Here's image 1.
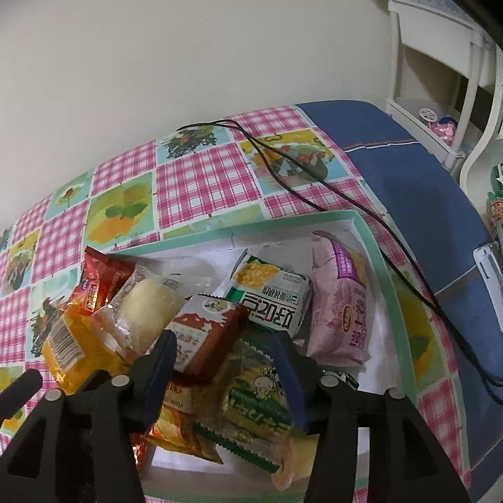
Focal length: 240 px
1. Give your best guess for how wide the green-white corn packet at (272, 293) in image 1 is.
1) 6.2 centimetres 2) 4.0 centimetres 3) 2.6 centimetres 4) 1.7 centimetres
1
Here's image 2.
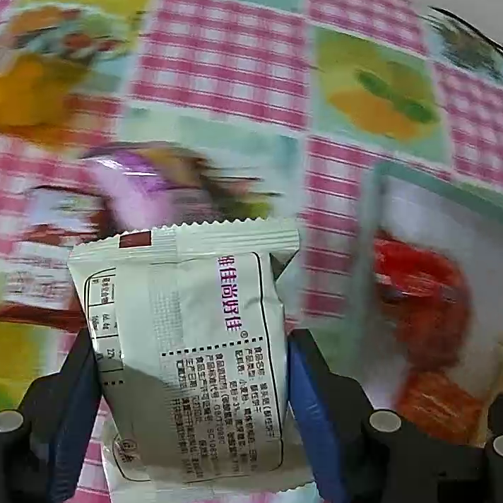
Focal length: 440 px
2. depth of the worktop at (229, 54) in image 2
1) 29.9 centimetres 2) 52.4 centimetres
1
